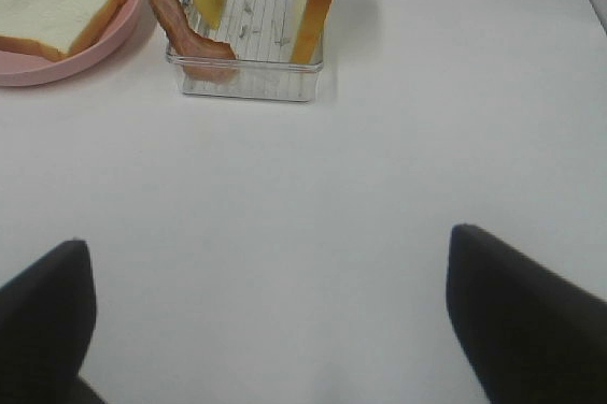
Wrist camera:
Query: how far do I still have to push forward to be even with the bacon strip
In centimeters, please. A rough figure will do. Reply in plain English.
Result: 35 cm forward.
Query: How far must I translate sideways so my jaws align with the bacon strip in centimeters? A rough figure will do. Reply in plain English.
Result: Close to 6 cm to the left.
